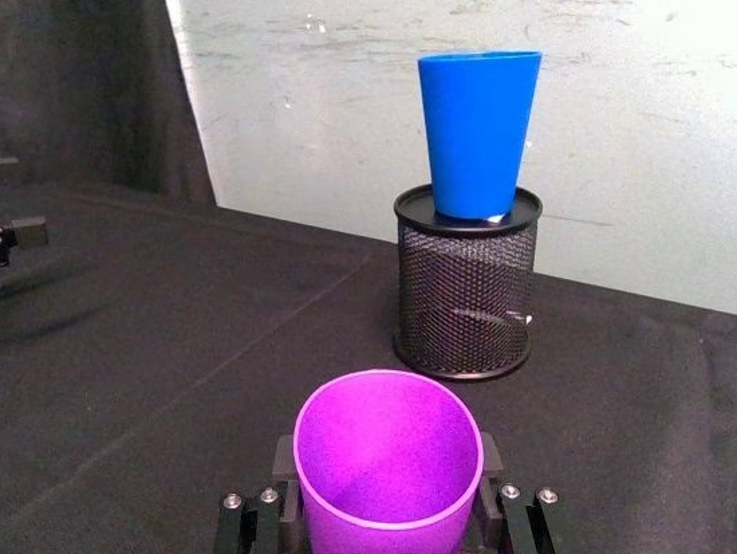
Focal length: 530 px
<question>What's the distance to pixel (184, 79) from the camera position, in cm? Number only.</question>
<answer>96.0</answer>
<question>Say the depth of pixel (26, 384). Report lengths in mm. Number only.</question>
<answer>327</answer>
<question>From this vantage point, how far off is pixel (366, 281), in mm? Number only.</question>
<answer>441</answer>
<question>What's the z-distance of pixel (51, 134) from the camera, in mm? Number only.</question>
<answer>787</answer>
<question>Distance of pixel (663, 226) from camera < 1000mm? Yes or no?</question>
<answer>yes</answer>
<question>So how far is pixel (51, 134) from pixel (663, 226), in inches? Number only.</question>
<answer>33.8</answer>
